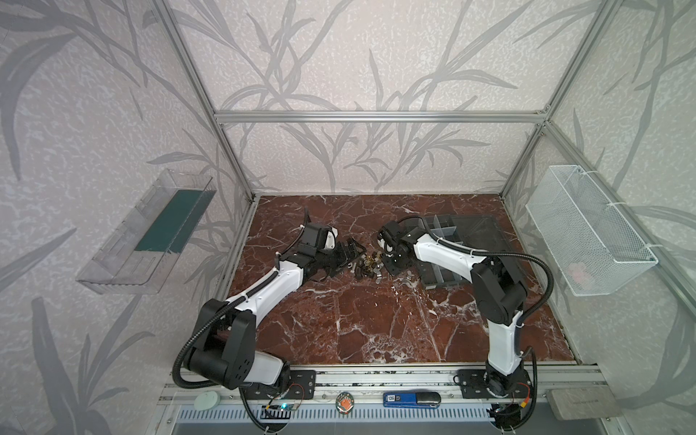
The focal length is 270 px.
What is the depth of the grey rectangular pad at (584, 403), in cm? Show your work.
Edges: (551, 405), (617, 401)
Real span ≈ 17.6 cm
Span in pixels = √((617 - 551)² + (405 - 401)²) = 66 px
Distance = focal length × real span / span in pixels = 270 × 17.6 / 66 = 72.0 cm
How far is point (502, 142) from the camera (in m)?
1.082
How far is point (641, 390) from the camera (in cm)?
66.5
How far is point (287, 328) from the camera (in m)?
0.859
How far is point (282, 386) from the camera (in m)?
0.669
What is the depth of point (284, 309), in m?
0.899
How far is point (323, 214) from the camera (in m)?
1.176
